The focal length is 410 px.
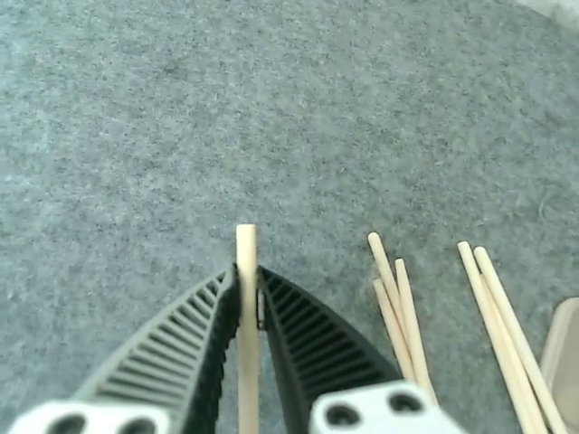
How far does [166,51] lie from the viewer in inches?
8.58

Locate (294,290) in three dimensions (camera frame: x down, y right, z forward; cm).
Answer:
(2.1, 0.4, 11.7)

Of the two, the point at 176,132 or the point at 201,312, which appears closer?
the point at 201,312

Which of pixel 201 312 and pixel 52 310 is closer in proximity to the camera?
pixel 201 312

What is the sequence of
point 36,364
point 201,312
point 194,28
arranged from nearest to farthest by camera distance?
point 201,312 < point 36,364 < point 194,28

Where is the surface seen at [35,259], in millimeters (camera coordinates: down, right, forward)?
(18, -105, 176)

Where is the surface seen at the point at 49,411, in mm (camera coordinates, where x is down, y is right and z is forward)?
(34, -41, 72)

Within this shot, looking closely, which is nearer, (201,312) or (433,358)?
(201,312)

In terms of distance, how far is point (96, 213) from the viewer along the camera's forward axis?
187 mm

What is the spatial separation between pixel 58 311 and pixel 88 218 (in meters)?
0.041

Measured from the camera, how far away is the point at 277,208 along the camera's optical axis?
20.1 cm

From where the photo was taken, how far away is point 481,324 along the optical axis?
211 mm

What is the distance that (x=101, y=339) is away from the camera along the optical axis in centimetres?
17.2

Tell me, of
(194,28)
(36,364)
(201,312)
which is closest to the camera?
(201,312)

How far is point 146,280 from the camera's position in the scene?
18.2 centimetres

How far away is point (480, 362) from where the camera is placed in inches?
8.07

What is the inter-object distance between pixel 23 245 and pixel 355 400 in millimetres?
162

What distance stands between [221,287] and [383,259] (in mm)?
110

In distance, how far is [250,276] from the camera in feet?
0.439

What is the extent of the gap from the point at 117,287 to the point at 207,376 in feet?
0.343

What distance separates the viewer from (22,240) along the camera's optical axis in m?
0.177

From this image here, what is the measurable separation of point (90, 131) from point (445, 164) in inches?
7.45

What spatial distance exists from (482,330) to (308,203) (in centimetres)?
10.9
